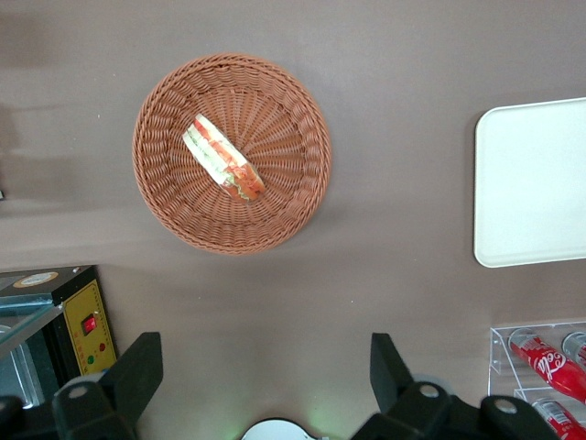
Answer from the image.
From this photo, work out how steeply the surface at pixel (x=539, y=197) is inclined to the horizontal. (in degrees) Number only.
0
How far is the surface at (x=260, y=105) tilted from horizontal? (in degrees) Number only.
1
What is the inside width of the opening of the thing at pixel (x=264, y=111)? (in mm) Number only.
274
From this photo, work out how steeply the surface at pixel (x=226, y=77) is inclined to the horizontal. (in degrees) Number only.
60
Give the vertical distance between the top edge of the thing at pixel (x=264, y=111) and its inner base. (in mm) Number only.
48
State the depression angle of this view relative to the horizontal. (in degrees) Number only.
76
